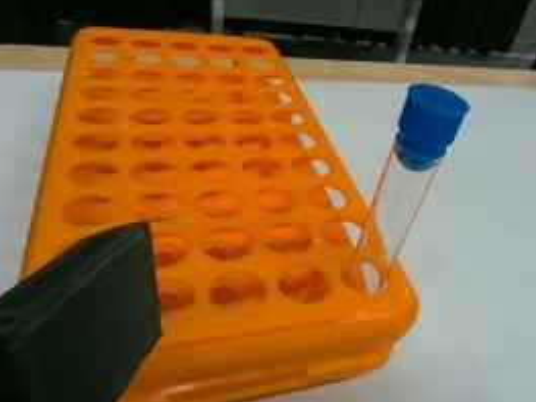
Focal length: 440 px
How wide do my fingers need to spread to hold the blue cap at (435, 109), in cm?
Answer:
1.4 centimetres
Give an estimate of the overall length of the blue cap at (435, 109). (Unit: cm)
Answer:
2.3 centimetres
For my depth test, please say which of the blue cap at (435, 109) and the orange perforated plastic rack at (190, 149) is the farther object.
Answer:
The orange perforated plastic rack
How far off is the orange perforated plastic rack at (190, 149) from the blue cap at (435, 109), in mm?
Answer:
127 millimetres
